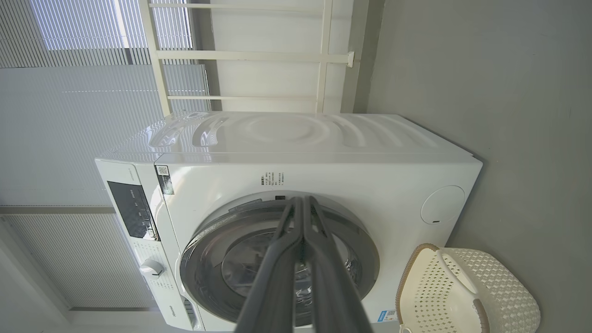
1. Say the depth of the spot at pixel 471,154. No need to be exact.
It's roughly 47 cm from the lens.
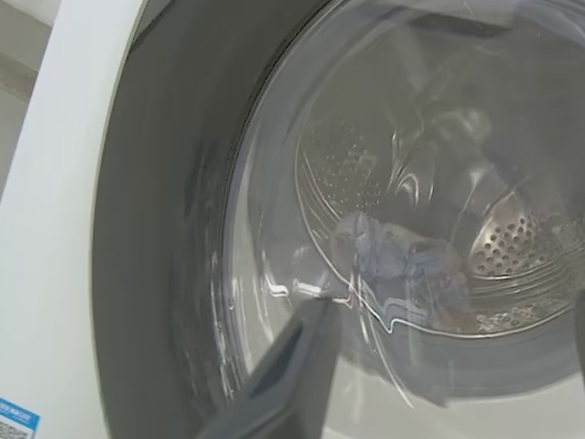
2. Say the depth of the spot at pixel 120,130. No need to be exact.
It's roughly 37 cm from the lens.
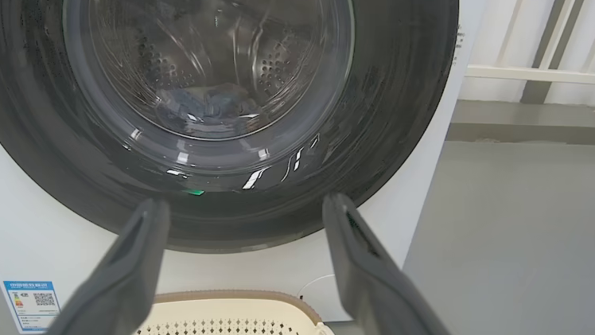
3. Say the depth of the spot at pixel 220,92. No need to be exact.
It's roughly 42 cm from the lens.
